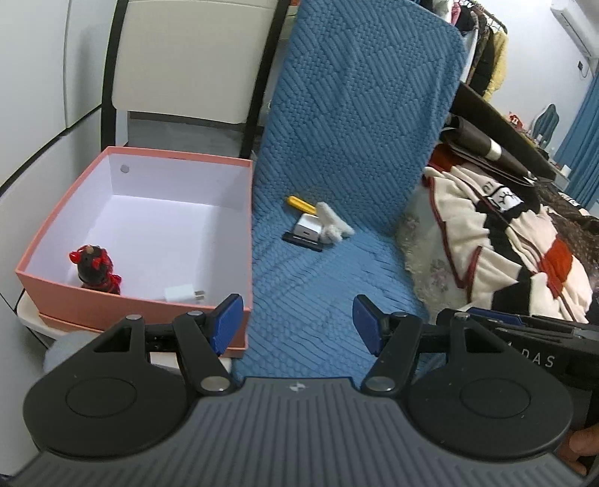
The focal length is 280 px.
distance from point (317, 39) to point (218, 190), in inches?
Roughly 14.4 in.

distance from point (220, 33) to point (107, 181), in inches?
Roughly 15.1 in.

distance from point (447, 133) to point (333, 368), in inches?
Roughly 25.8 in.

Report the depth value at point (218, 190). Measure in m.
Maybe 0.583 m.

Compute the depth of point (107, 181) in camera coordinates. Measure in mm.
Roughly 505 mm from the viewpoint.

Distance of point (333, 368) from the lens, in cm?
Somewhere near 40.3 cm.

